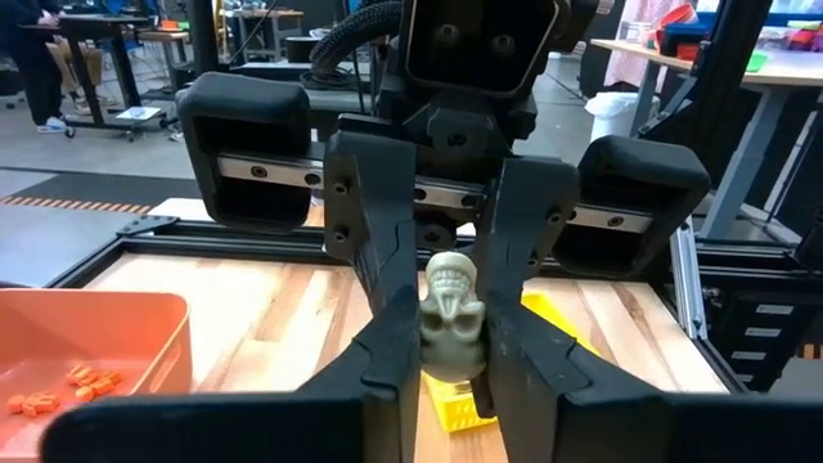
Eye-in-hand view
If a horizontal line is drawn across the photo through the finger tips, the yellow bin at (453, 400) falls below it.
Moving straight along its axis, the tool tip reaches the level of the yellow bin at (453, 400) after 173 mm.
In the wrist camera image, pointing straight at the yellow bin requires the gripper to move down.
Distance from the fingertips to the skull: 13 mm.
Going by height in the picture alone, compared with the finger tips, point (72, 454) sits lower.
